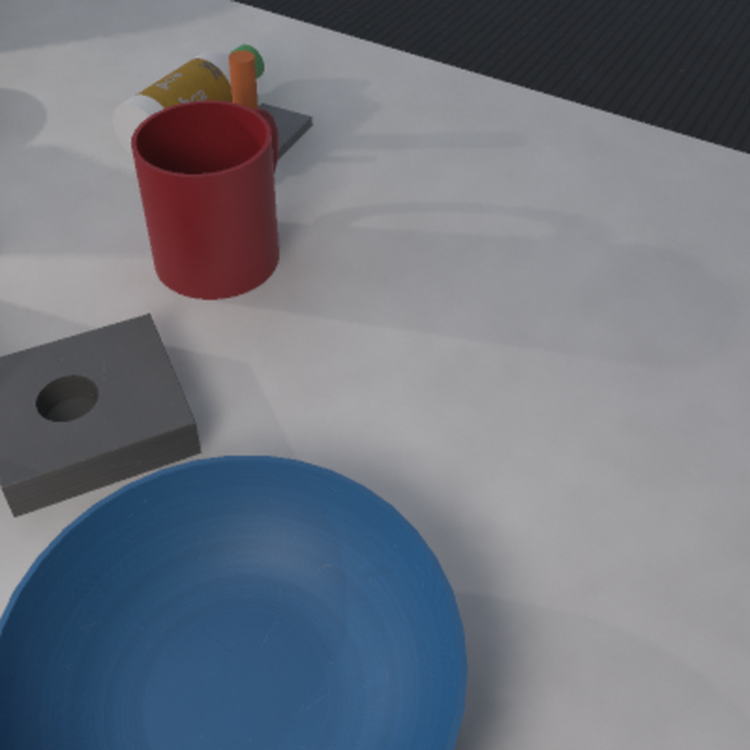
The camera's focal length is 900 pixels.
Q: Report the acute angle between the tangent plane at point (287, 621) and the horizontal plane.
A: 3 deg
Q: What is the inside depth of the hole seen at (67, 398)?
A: 1.9cm
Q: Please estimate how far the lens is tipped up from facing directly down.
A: 42 deg
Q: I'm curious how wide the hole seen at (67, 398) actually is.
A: 3.3cm
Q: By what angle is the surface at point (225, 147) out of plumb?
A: 0 deg
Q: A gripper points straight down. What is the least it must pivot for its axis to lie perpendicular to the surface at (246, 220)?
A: 90 deg
